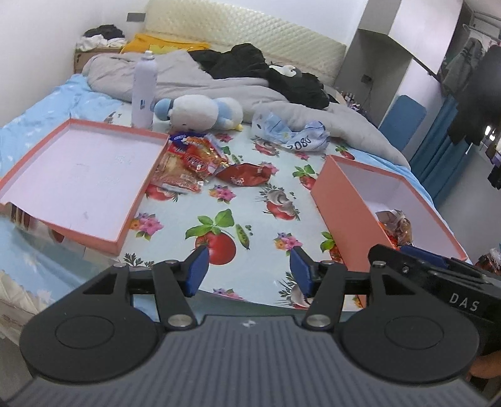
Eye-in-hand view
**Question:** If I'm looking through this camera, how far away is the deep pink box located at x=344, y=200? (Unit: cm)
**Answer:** Around 45.6 centimeters.

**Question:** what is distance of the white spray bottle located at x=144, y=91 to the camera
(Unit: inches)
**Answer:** Around 18.6 inches.

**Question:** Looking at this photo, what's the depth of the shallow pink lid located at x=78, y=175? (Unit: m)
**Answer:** Around 0.386 meters.

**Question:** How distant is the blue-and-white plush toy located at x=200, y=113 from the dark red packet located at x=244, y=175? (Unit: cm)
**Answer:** Around 21.2 centimeters.

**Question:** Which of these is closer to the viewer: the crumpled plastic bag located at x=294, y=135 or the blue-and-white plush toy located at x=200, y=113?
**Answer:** The blue-and-white plush toy.

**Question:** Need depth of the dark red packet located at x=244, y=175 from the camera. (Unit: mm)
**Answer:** Around 541 millimeters.

